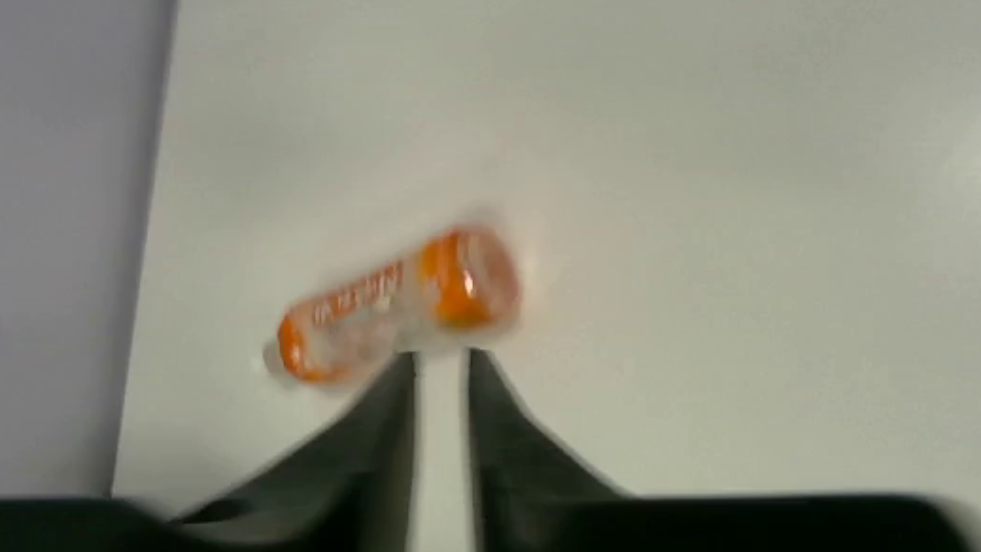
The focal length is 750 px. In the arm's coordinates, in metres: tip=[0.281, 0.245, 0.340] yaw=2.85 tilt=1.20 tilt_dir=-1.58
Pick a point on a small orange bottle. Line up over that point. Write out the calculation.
Small orange bottle: pixel (458, 284)
Going straight down, the gripper lands at: (803, 416)
Offset right in the image ≈ -0.171 m
Offset up in the image ≈ 0.084 m
Image right, in the arm's axes = (cos(yaw), sin(yaw)) = (cos(2.85), sin(2.85)) = (-0.958, 0.287)
Image up, in the arm's axes = (-sin(yaw), cos(yaw)) = (-0.287, -0.958)
Move = offset right * image right + offset up * image up = -0.171 * (-0.958, 0.287) + 0.084 * (-0.287, -0.958) = (0.140, -0.130) m
Goal = tip + move = (0.281, 0.245) + (0.140, -0.130) = (0.421, 0.115) m
Length of the move = sqrt(0.140^2 + (-0.130)^2) = 0.191 m
Already lined up (within 0.02 m)? 0.191 >= 0.02, so no
